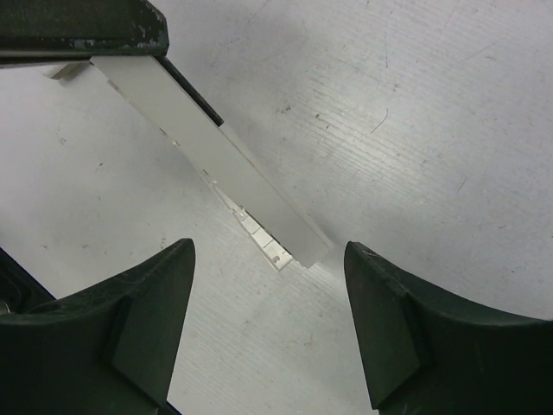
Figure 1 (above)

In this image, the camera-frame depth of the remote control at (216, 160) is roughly 0.151 m.
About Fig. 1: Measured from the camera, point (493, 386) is 0.056 m away.
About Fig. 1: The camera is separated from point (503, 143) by 0.215 m.
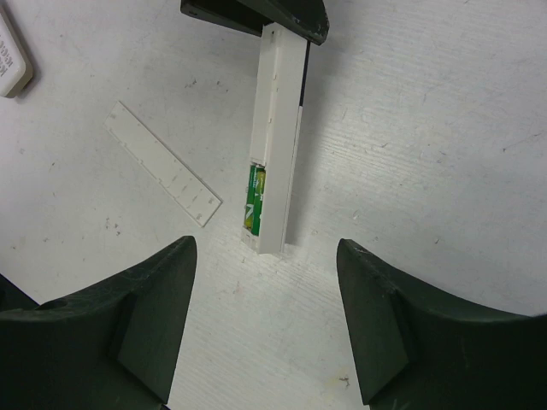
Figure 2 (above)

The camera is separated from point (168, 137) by 0.294 m.
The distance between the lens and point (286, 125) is 0.211 m.
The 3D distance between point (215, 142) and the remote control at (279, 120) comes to 0.086 m.
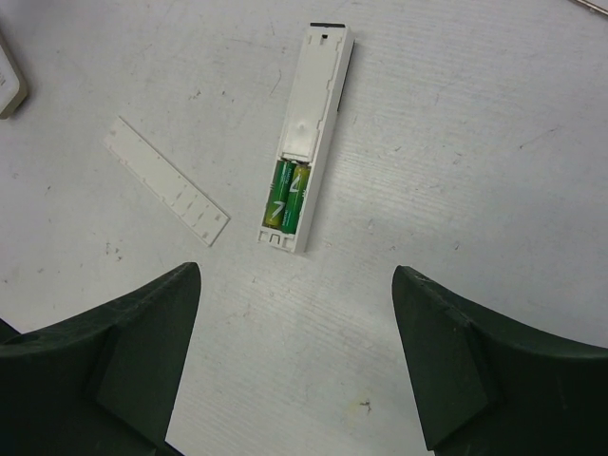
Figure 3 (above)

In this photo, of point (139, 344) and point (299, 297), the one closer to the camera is point (139, 344).
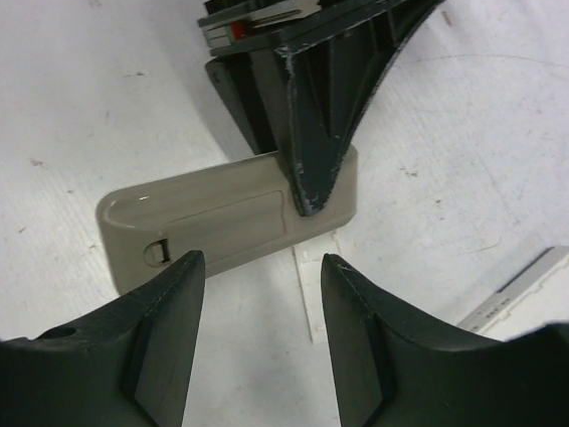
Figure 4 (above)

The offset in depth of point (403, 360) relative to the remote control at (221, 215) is -0.104 m.
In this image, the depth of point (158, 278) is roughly 0.112 m.
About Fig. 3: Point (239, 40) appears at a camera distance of 0.289 m.
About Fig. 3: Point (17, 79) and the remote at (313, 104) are 0.311 m apart.
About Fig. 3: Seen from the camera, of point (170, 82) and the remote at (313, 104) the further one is point (170, 82).
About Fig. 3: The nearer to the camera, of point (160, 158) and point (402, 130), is point (402, 130).
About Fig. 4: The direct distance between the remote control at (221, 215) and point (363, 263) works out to 0.114 m.
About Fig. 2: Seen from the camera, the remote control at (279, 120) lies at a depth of 0.208 m.
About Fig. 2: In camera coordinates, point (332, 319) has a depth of 0.238 m.
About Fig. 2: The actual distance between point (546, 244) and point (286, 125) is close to 0.169 m.
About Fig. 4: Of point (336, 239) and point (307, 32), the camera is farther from point (336, 239).
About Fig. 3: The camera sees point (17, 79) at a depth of 0.356 m.
